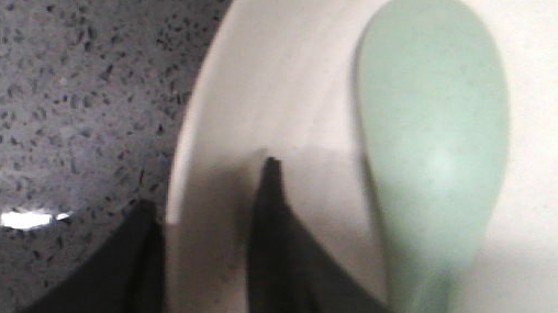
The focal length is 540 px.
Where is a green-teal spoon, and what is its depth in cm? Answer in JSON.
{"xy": [432, 86], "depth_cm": 13.6}
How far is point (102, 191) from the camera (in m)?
0.13
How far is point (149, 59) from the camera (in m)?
0.13
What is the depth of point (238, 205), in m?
0.13
